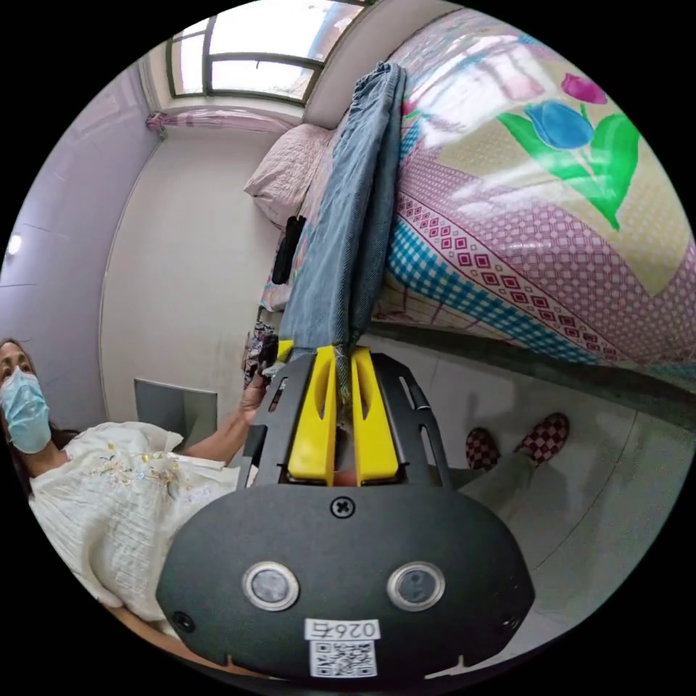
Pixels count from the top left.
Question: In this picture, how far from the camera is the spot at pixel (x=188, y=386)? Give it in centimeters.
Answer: Roughly 197.3 centimeters.

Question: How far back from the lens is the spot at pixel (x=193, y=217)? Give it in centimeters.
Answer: Close to 153.9 centimeters.

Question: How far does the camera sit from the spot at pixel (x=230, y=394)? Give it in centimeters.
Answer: The depth is 224.4 centimeters.

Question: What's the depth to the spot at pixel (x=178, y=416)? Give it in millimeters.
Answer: Its depth is about 1947 millimeters.

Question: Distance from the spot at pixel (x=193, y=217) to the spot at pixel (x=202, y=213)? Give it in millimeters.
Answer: Best guess: 105 millimeters.

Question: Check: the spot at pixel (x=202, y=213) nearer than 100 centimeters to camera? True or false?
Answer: false

